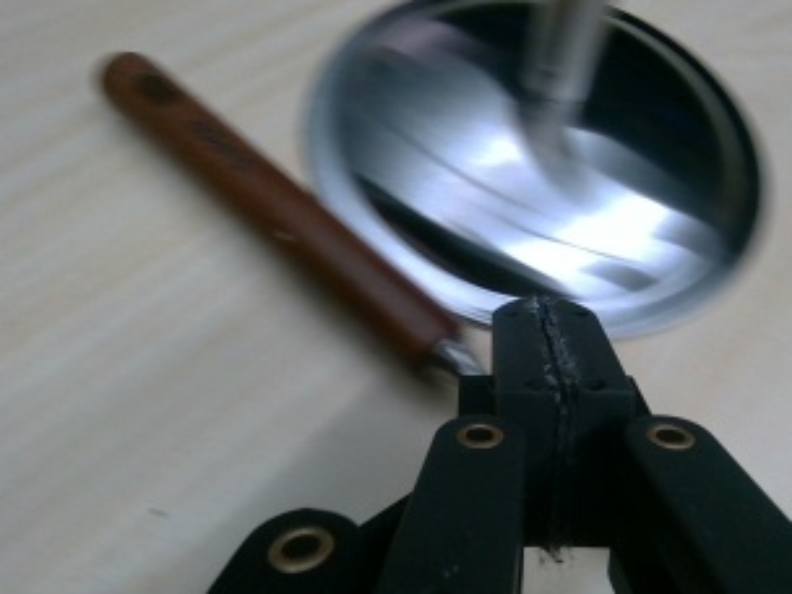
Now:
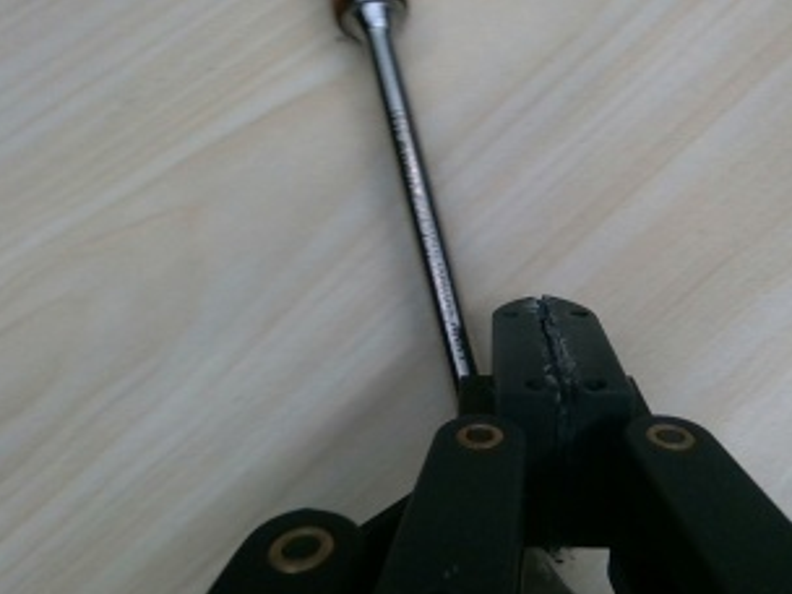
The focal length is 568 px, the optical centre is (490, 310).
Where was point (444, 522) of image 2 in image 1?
on the gripper
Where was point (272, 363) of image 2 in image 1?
out of view
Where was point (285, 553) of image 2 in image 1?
on the gripper
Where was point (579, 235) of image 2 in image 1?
out of view
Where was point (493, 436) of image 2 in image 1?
on the gripper
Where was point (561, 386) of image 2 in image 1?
on the gripper
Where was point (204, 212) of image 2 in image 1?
out of view
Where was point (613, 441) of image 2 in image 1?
on the gripper
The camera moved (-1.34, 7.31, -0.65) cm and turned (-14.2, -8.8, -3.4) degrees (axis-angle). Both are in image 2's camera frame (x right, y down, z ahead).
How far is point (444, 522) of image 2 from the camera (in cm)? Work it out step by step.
Match in image 1: it moves with the camera, so can't triangulate
Estimated depth ≈ 5.7 cm
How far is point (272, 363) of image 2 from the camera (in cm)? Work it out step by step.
Match in image 1: out of view, so can't triangulate
Estimated depth ≈ 12.0 cm
